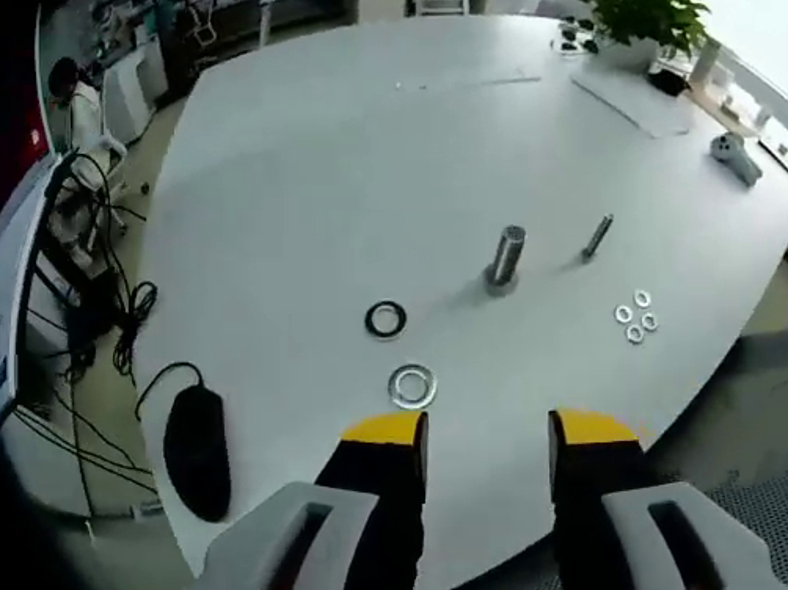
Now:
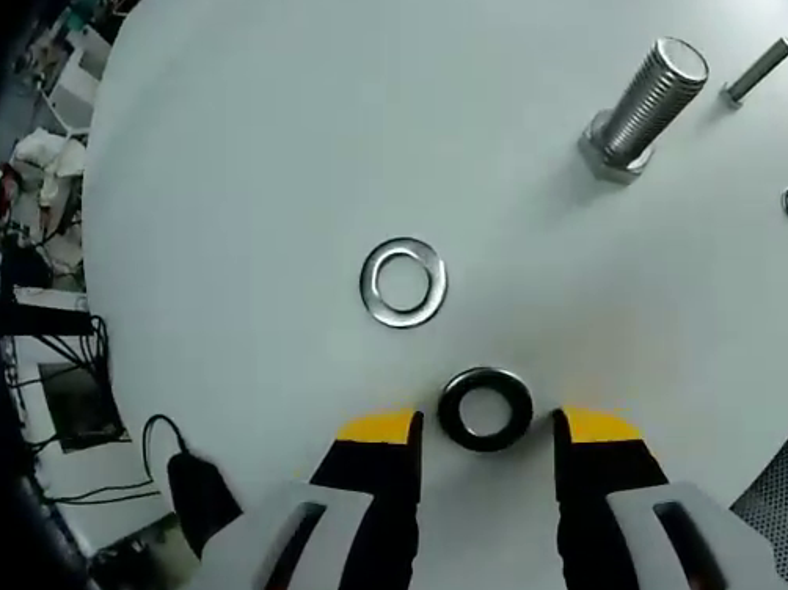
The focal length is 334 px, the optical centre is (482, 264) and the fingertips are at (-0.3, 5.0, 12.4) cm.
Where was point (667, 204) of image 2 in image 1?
[526, 308]
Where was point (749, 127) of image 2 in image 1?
[597, 271]
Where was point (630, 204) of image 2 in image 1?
[503, 305]
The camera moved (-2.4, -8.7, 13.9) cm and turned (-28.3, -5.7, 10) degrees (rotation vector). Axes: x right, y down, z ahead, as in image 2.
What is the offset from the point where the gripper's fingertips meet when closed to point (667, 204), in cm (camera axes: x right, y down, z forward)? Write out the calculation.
In image 1: (526, 308)
Lens distortion: too large to triangulate
Estimated depth ~ 13.3 cm
Right of the camera ~ 8.4 cm
Down from the camera ~ -2.7 cm
From the fingertips = (right, down, depth) - fingertips = (8.4, -2.7, 13.3) - (-0.3, 5.0, 12.4) = (8.7, -7.7, 0.9) cm
Would the fingertips close on that exact spot? no
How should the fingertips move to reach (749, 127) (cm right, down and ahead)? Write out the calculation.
In image 1: (597, 271)
Lens distortion: too large to triangulate
Estimated depth ~ 13.8 cm
Right of the camera ~ 15.9 cm
Down from the camera ~ -8.2 cm
From the fingertips = (right, down, depth) - fingertips = (15.9, -8.2, 13.8) - (-0.3, 5.0, 12.4) = (16.2, -13.2, 1.4) cm
Would the fingertips close on that exact spot? no
